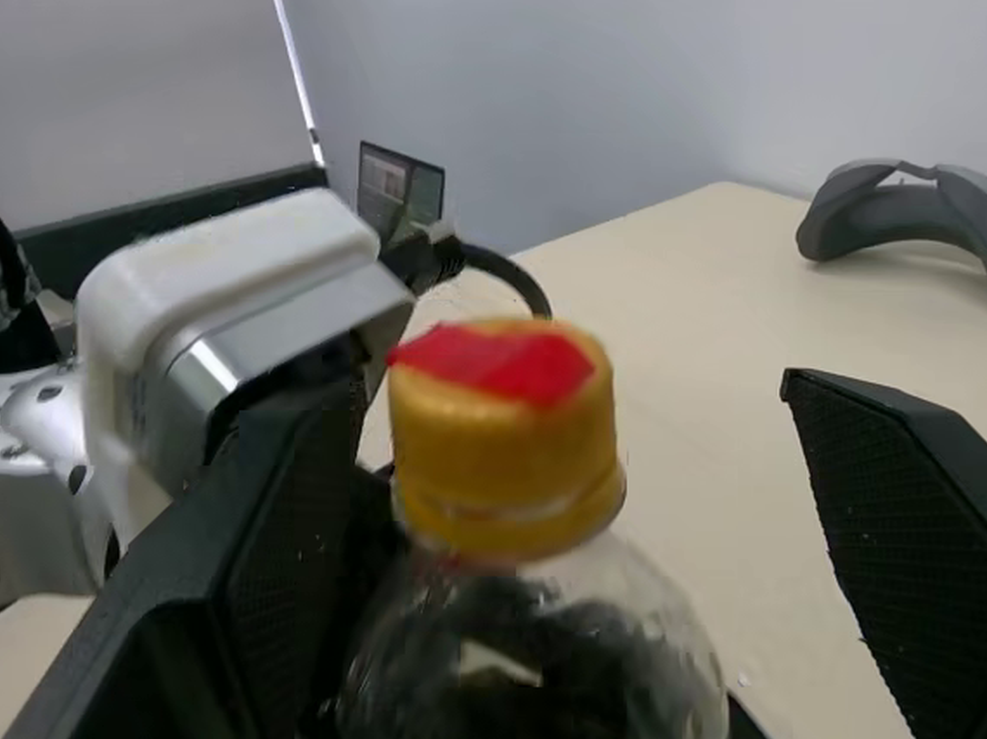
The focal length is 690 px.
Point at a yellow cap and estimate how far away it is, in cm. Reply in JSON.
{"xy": [506, 475], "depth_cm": 8.0}
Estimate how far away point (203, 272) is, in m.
0.108
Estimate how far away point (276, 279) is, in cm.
11.2
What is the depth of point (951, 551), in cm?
6.7
